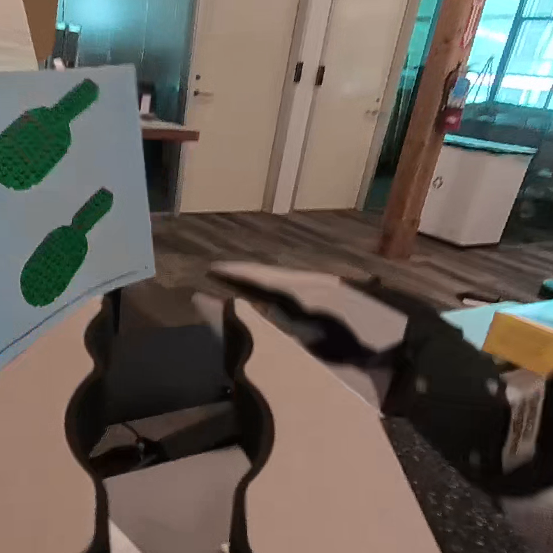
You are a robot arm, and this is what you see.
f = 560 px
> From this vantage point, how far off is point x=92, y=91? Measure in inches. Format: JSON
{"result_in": 13.8}
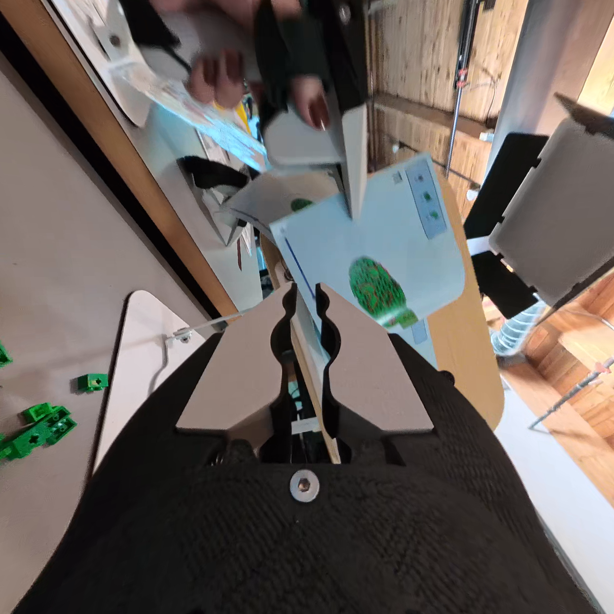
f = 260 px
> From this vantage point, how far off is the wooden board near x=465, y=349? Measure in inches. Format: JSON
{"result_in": 12.1}
